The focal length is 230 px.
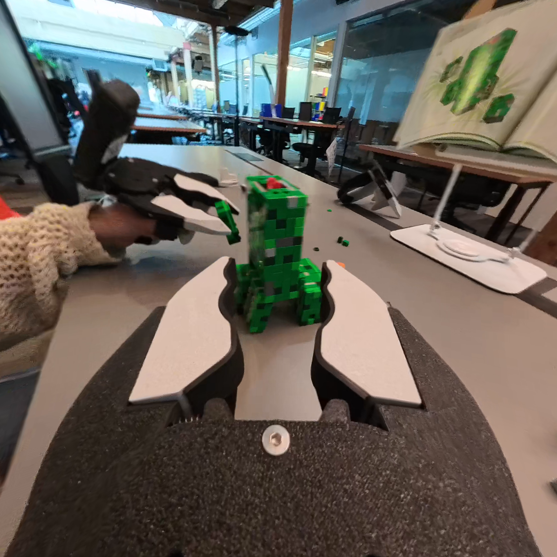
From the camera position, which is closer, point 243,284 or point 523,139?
point 243,284

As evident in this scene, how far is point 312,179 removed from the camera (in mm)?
990

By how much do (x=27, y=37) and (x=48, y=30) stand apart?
0.39 metres

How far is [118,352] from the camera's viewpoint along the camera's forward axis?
7.3 centimetres

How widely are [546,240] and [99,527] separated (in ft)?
8.95

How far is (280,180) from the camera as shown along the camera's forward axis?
0.21 m

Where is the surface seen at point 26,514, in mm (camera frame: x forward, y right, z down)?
(43, -46, 43)

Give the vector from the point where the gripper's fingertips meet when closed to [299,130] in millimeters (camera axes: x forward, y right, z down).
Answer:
(2990, 278, -1980)

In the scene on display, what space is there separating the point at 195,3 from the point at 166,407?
7.88 m

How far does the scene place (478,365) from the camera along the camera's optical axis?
0.24 m

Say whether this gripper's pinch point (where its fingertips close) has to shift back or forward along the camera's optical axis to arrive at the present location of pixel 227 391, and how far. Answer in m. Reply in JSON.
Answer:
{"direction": "back", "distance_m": 0.070}

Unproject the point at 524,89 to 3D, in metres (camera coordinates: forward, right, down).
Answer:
(0.311, 0.327, -0.252)

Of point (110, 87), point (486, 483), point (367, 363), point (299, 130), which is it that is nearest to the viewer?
point (486, 483)

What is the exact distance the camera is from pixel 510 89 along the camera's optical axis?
0.32 m

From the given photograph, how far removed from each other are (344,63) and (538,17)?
6034 mm

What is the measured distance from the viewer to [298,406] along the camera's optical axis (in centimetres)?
19.1

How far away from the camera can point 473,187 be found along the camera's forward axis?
1.46m

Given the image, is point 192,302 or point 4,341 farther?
point 4,341

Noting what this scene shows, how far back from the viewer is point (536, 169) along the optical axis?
326 millimetres

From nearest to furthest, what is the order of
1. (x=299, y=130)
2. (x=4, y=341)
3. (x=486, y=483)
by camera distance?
1. (x=486, y=483)
2. (x=4, y=341)
3. (x=299, y=130)

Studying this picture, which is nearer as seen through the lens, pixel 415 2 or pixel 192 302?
pixel 192 302

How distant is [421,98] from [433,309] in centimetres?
37.5

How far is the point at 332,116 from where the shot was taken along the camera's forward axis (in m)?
3.46

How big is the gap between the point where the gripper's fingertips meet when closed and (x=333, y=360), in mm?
82

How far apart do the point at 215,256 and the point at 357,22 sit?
6301mm

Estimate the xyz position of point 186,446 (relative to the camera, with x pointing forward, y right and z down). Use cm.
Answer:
(4.8, -1.9, 3.5)

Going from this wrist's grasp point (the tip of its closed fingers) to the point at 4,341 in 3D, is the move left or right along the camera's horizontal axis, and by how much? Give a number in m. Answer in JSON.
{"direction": "left", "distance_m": 0.328}
